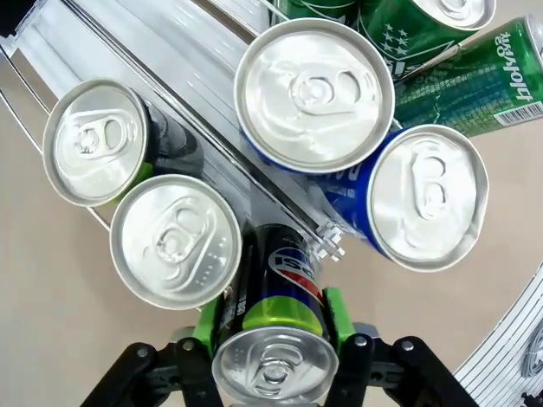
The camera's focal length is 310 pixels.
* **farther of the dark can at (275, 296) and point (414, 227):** The dark can at (275, 296).
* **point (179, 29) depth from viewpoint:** 21.8 cm.
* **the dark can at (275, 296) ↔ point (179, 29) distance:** 21.7 cm.
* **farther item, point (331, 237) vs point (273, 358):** Point (331, 237).
